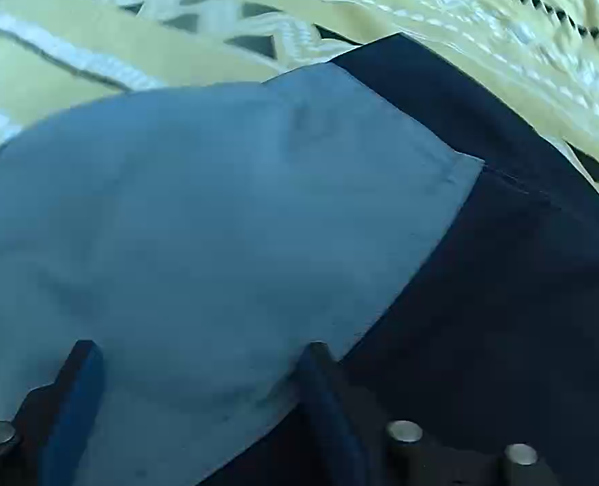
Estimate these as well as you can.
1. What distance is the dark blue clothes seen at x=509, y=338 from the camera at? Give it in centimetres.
14.7 centimetres
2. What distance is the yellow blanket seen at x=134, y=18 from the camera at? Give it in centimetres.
24.9 centimetres
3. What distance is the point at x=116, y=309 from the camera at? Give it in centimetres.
13.1 centimetres
